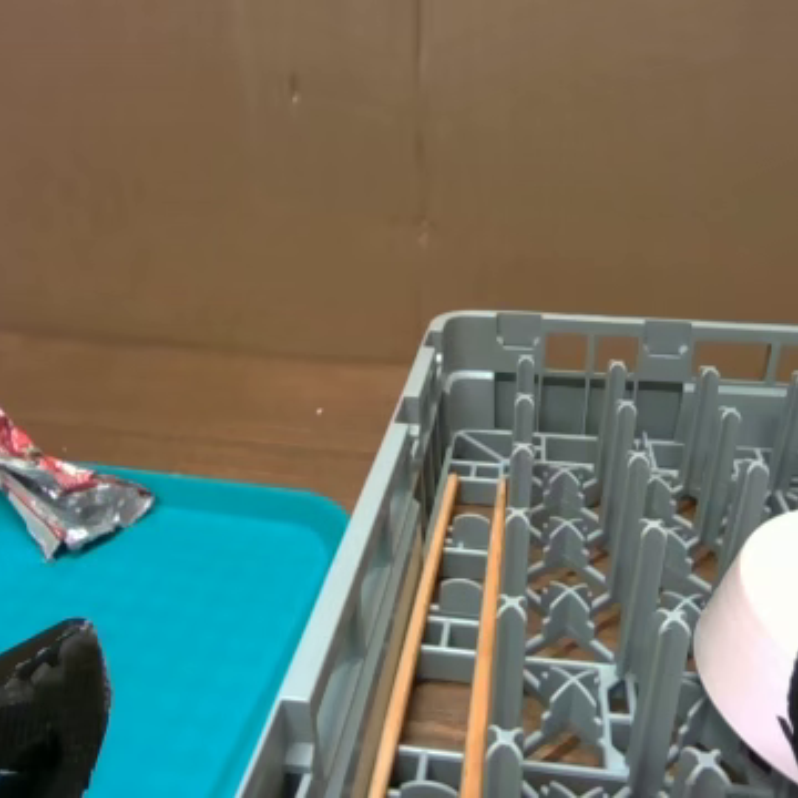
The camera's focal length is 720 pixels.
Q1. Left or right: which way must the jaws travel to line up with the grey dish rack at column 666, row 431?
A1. right

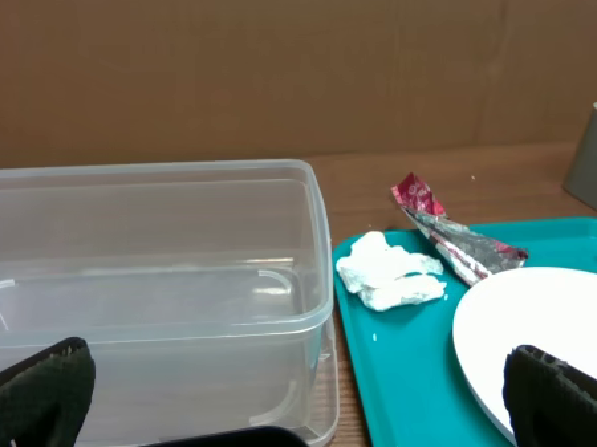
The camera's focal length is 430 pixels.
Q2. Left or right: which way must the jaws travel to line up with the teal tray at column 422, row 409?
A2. right

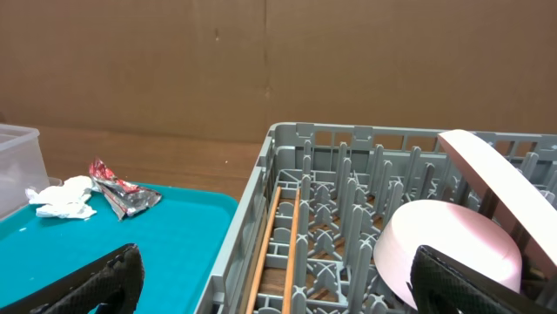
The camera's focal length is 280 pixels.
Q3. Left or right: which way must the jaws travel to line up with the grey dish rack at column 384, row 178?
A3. right

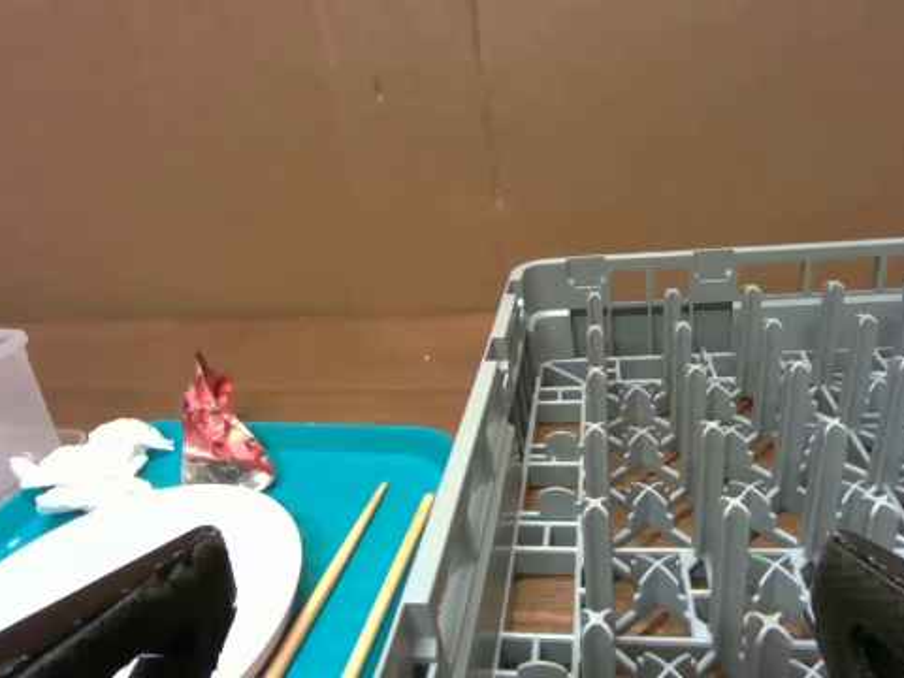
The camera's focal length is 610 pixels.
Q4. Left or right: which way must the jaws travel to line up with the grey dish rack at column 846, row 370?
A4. right

